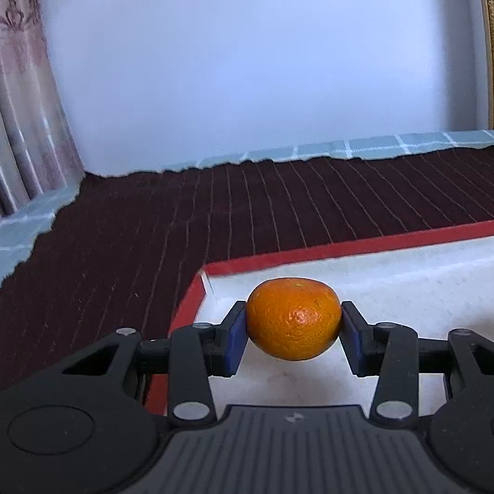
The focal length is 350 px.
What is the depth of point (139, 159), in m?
0.971
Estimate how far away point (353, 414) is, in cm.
6.1
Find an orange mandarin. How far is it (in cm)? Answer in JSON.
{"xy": [295, 318], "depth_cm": 12.5}
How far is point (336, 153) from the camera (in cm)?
55.2
